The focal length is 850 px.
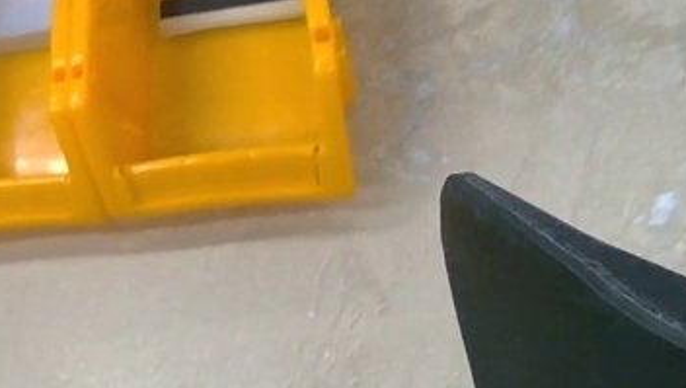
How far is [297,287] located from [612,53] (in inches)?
7.17

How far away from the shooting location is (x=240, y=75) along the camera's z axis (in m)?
0.437

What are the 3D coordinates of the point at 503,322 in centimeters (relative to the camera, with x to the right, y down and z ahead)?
(2.2, 1.8, 12.9)

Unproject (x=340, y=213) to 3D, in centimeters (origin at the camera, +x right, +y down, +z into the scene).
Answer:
(-0.3, 0.9, 41.3)

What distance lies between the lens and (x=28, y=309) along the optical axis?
16.79 inches

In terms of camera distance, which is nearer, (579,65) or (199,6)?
(579,65)

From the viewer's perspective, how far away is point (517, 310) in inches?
4.88

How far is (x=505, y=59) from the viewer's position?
1.378 ft

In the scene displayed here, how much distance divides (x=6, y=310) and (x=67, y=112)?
0.423 ft

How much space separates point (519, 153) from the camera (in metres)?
0.407

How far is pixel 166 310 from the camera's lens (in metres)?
0.415

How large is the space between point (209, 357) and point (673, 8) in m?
0.270

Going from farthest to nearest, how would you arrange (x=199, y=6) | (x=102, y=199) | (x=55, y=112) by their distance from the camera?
(x=199, y=6) > (x=102, y=199) > (x=55, y=112)

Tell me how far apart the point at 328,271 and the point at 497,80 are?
0.121m

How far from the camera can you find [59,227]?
0.435m

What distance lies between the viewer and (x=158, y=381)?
406 mm

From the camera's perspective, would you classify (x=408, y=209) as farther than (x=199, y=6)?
No

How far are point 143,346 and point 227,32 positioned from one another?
16.7 centimetres

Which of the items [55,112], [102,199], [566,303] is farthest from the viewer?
[102,199]

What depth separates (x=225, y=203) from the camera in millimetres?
391

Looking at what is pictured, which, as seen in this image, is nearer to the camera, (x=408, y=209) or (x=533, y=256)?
(x=533, y=256)

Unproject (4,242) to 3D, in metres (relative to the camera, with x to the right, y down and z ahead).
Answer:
(-0.182, 0.027, 0.438)

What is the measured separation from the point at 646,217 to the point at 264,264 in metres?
0.170
